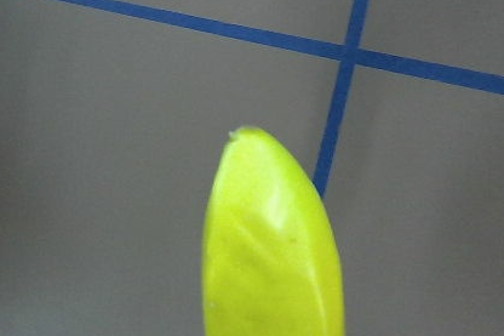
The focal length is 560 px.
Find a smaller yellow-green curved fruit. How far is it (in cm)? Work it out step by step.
Position in the image: (271, 266)
Endpoints: (204, 258), (337, 253)
Size in pixels = sqrt((337 - 204)^2 + (258 - 253)^2) = 133 px
True size ≈ 3.6 cm
Distance from the camera = focal length * true size / size in pixels = 560 * 3.6 / 133 = 15.2 cm
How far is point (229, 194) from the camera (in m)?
0.150
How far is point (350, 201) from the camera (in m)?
0.349
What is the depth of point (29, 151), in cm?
50.2
